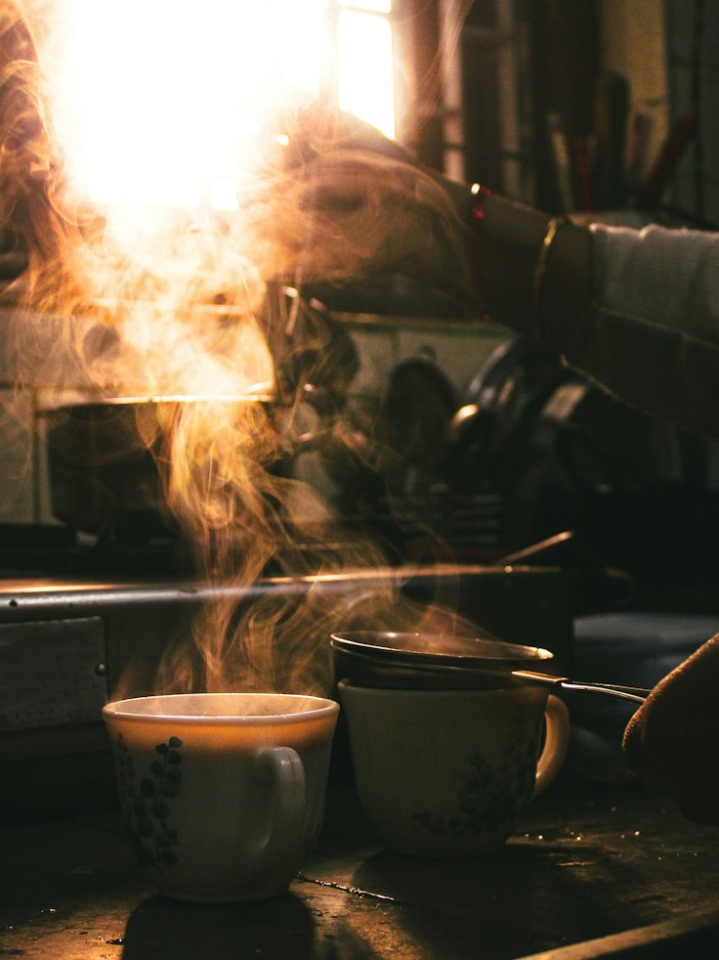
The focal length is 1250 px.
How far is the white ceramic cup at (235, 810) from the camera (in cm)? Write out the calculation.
Edges: (102, 715), (338, 715)
Actual size ~ 11.3 cm
Size in pixels = 338 - 102 = 236 px
Distance from the camera = focal length * actual size / size in pixels = 1250 * 11.3 / 236 = 59.9 cm
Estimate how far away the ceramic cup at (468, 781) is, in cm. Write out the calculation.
Edges: (347, 732), (570, 732)
Actual size ~ 12.4 cm
Size in pixels = 570 - 347 = 223 px
Distance from the camera = focal length * actual size / size in pixels = 1250 * 12.4 / 223 = 69.5 cm
